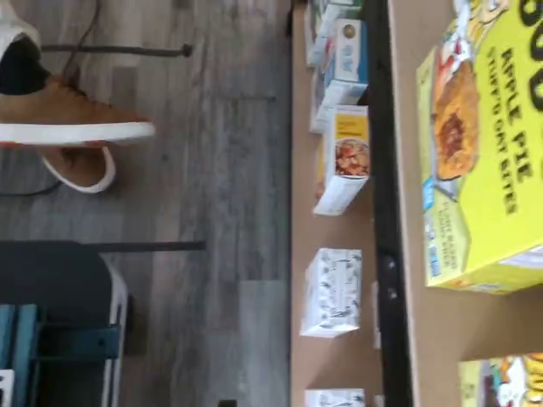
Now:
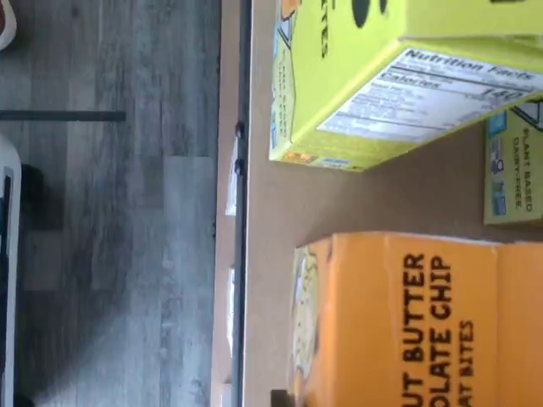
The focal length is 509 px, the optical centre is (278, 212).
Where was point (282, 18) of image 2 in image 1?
[440, 179]
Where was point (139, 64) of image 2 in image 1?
[218, 199]
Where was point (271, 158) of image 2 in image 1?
[428, 285]
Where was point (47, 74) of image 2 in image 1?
[138, 210]
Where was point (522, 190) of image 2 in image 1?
out of view
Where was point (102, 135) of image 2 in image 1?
[184, 263]
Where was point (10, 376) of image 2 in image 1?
out of view
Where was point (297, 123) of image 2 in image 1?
[474, 257]
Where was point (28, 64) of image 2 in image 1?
[121, 202]
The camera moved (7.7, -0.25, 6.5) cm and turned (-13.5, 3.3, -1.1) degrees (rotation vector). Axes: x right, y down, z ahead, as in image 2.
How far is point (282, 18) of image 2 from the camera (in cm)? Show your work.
Same point in image 1: (440, 179)
Lens distortion: small
With the camera's turn undone = (440, 179) rotated by (13.5, -3.3, 1.1) degrees = (416, 59)
Disparity in x = 416 - 282 = 134 px
Pixels from centre = 416 - 278 = 138 px
Depth = (focal length * move right - pixels from centre * move ahead) / disparity = (509 * 7.7 - 138 * 6.5) / 134 = (3919.3 - 897) / 134 = 3022.3 / 134 = 22.6 cm
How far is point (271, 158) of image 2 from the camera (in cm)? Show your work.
Same point in image 1: (428, 285)
Lens distortion: small
With the camera's turn undone = (428, 285) rotated by (13.5, -3.3, 1.1) degrees = (395, 167)
Disparity in x = 395 - 271 = 124 px
Pixels from centre = 395 - 278 = 117 px
Depth = (focal length * move right - pixels from centre * move ahead) / disparity = (509 * 7.7 - 117 * 6.5) / 124 = (3919.3 - 760.5) / 124 = 3158.8 / 124 = 25.5 cm
